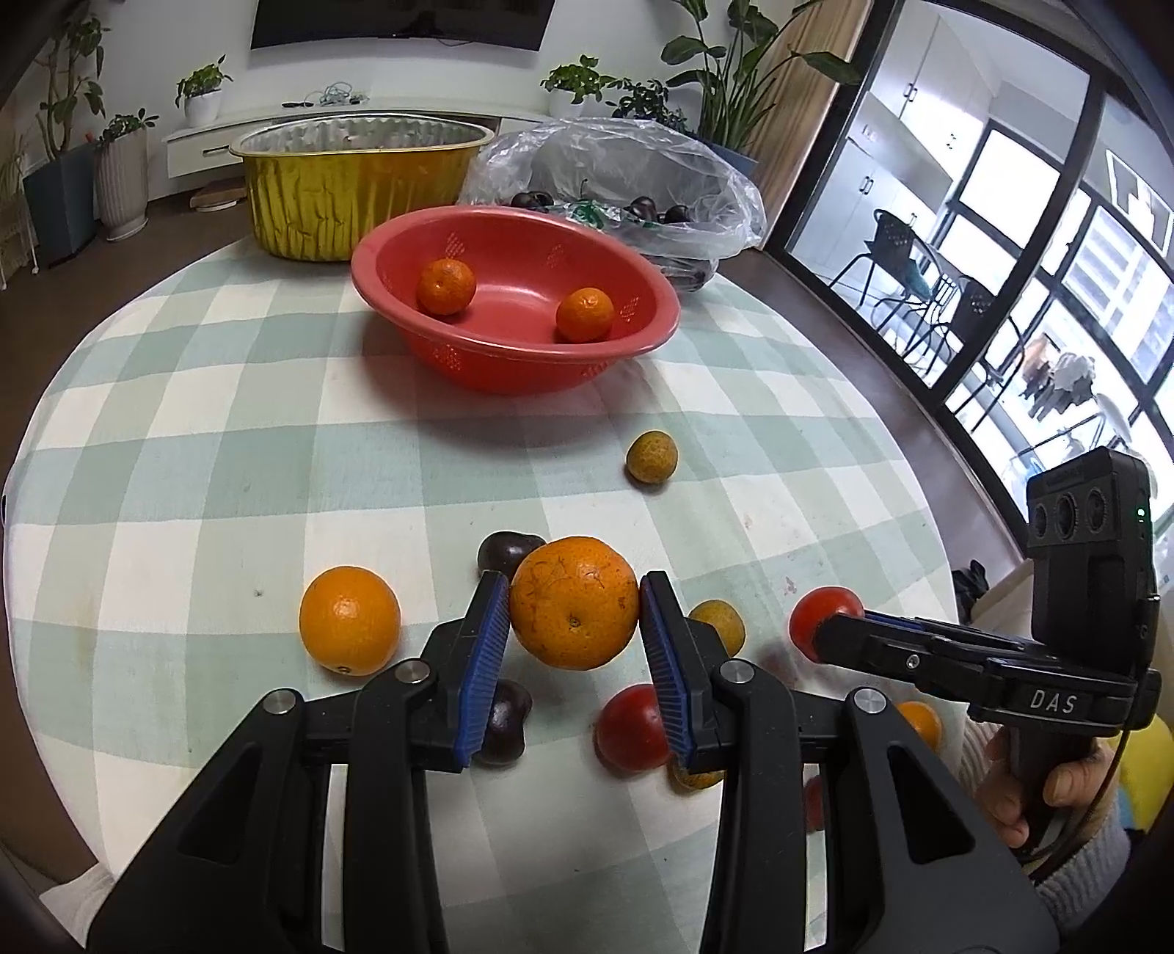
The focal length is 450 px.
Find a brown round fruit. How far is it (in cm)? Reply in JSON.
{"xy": [651, 457], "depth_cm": 22.3}
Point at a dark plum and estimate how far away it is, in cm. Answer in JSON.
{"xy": [505, 552], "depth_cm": 16.7}
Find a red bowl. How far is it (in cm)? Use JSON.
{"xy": [514, 253], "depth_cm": 31.5}
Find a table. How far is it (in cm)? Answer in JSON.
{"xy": [184, 411], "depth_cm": 18.0}
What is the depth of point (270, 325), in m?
0.239
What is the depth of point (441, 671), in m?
0.081
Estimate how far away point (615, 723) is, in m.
0.134
